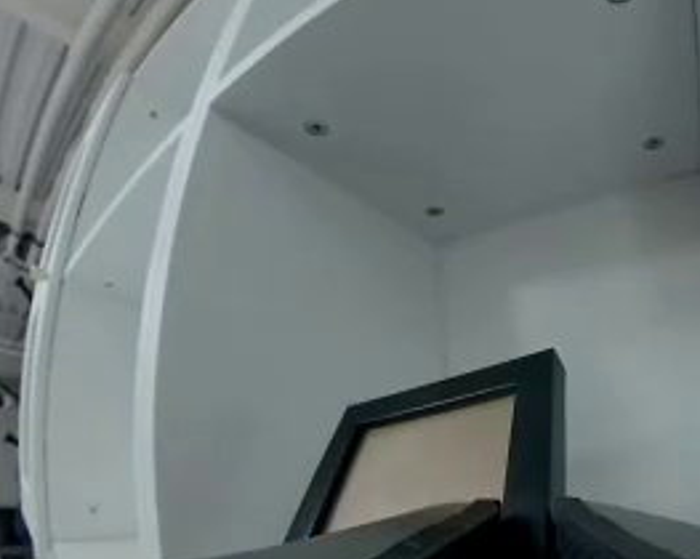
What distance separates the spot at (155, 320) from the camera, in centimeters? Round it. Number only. 20
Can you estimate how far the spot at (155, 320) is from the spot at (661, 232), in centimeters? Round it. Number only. 33
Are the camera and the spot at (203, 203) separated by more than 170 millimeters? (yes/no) Yes
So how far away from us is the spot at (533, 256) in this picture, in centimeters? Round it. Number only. 31
